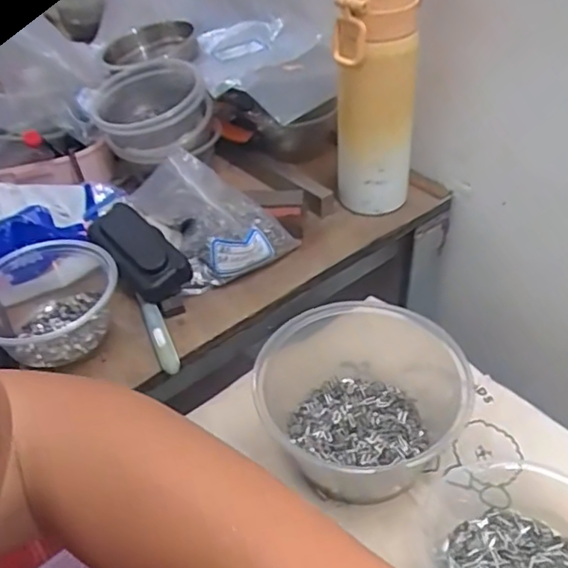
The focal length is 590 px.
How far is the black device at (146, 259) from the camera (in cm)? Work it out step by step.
Endpoints: (101, 215), (178, 293)
True size ≈ 9.6 cm
Apparent size = √((178 - 101)² + (293 - 215)²) = 110 px
Distance = focal length × true size / apparent size = 590 × 9.6 / 110 = 51.5 cm
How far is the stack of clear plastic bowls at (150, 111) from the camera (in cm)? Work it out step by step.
Endpoints: (89, 111), (212, 111)
True size ≈ 12.7 cm
Apparent size = 212 - 89 = 123 px
Distance = focal length × true size / apparent size = 590 × 12.7 / 123 = 60.9 cm
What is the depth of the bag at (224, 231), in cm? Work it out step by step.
Endpoints: (173, 154), (247, 273)
True size ≈ 12.7 cm
Apparent size = √((247 - 173)² + (273 - 154)²) = 140 px
Distance = focal length × true size / apparent size = 590 × 12.7 / 140 = 53.5 cm
